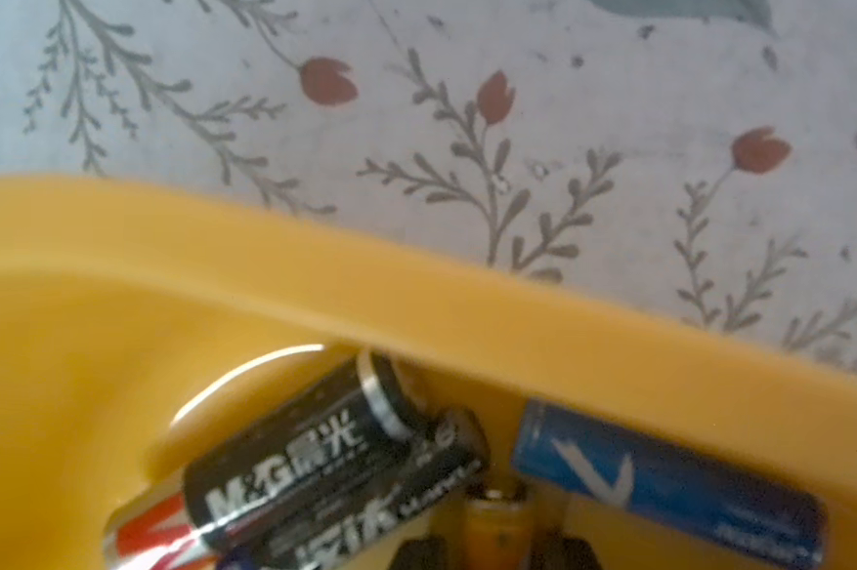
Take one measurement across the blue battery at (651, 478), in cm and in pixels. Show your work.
True size: about 4.4 cm
Opposite edges: (519, 430), (825, 541)
Apparent size = sqrt((825 - 519)^2 + (541 - 430)^2) = 326 px
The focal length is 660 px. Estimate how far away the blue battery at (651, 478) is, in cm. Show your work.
Depth = focal length * true size / apparent size = 660 * 4.4 / 326 = 8.9 cm
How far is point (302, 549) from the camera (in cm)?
9.3
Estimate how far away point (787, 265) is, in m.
0.102
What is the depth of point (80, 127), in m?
0.114
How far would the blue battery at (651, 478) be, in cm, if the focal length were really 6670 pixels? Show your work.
Depth = focal length * true size / apparent size = 6670 * 4.4 / 326 = 90.0 cm
